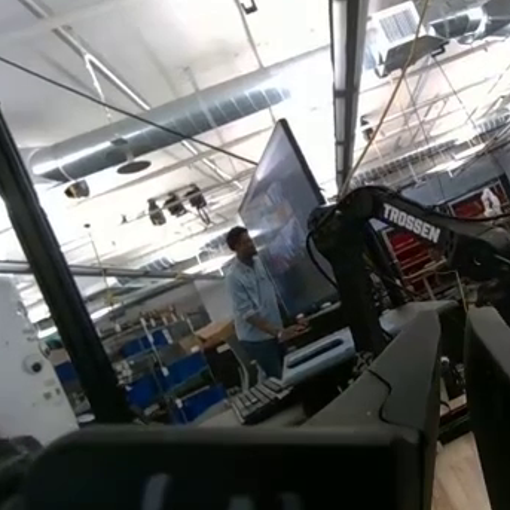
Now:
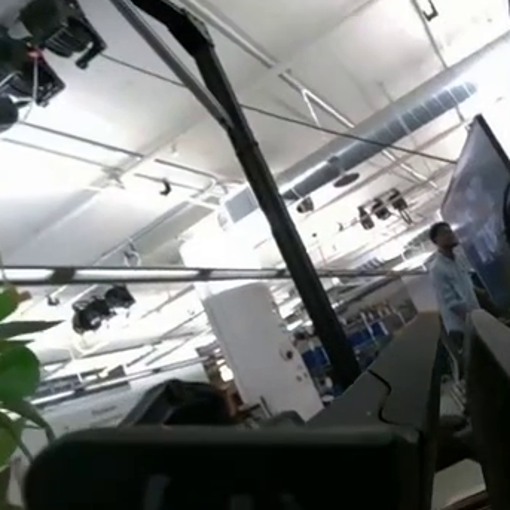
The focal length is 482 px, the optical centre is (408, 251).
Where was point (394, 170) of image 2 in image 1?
[195, 164]
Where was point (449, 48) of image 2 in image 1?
[267, 47]
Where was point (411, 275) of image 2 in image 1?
[205, 280]
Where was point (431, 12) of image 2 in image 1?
[250, 6]
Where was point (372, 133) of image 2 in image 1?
[171, 120]
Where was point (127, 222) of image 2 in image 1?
out of view
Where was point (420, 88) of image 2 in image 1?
[230, 82]
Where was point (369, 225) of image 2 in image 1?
[159, 221]
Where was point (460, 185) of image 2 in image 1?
[258, 189]
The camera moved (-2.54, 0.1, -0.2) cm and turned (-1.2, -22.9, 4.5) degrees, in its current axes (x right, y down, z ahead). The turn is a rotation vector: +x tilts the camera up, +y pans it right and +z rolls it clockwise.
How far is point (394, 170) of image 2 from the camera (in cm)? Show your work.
In image 1: (195, 164)
Lens distortion: small
Without the rotation = (195, 164) rotated by (1.2, 22.9, -4.5) degrees = (394, 170)
Parallax in x = 394 - 394 = 0 px, too small to triangulate
Depth ≈ 537.2 cm
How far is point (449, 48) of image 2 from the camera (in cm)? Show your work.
In image 1: (267, 47)
Lens distortion: small
Without the rotation = (267, 47) rotated by (1.2, 22.9, -4.5) degrees = (448, 47)
Parallax in x = 448 - 449 = -1 px, too small to triangulate
Depth ≈ 382.3 cm
